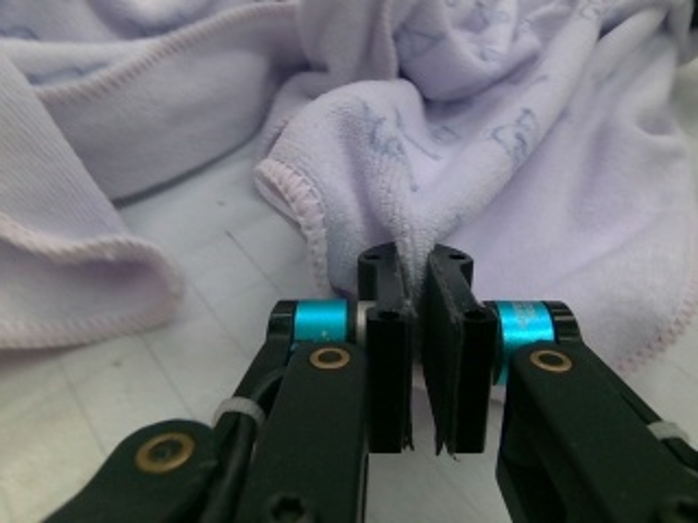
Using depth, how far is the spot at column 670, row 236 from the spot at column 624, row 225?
1.6 centimeters
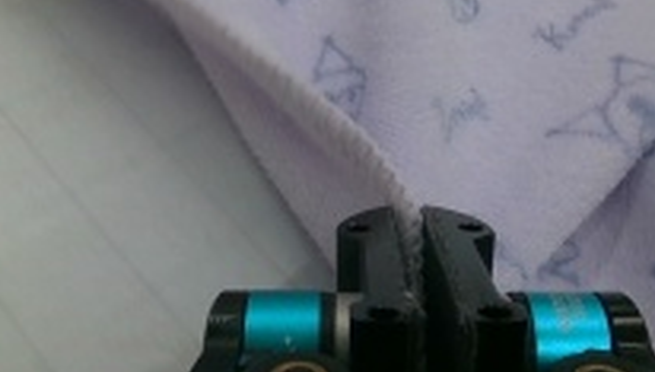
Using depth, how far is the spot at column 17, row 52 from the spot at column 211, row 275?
6.2 centimeters
